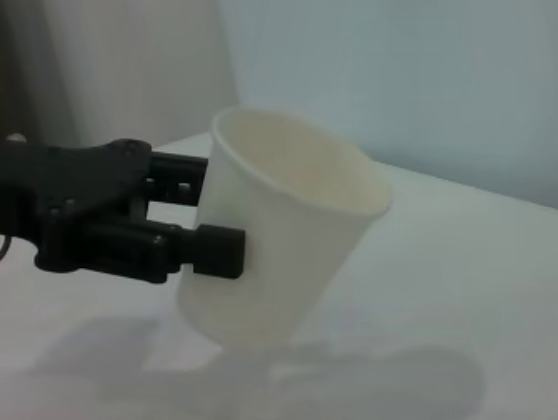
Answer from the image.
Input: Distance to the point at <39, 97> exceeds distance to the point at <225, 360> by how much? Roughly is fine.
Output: 1.19 metres.
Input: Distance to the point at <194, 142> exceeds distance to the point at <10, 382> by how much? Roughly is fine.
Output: 0.37 metres.
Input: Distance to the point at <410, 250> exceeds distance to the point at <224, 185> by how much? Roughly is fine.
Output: 0.23 metres.
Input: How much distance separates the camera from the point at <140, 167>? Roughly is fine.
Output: 0.40 metres.
